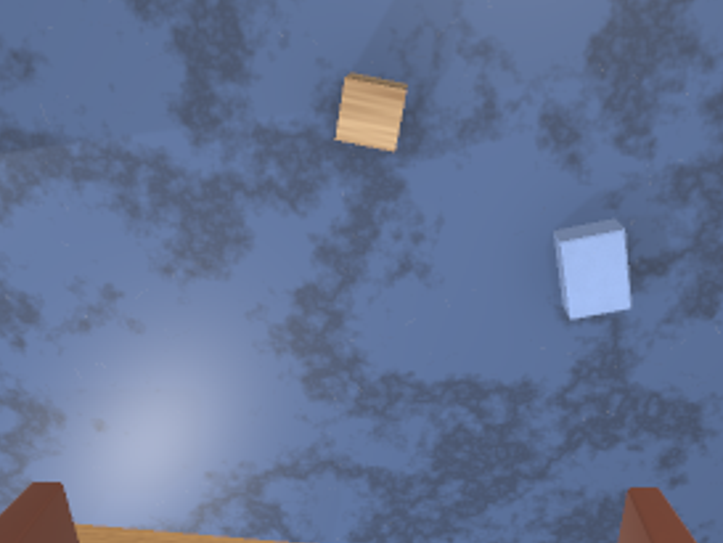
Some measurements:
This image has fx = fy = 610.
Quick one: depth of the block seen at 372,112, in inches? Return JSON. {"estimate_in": 10.9}
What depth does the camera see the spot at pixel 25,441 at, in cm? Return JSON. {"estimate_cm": 40.1}
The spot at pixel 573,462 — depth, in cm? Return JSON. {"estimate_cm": 37.2}
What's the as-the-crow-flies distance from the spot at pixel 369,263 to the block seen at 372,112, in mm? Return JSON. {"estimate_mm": 88}
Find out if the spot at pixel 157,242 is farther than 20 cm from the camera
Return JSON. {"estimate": true}
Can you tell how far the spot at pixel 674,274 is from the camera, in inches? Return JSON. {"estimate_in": 12.6}
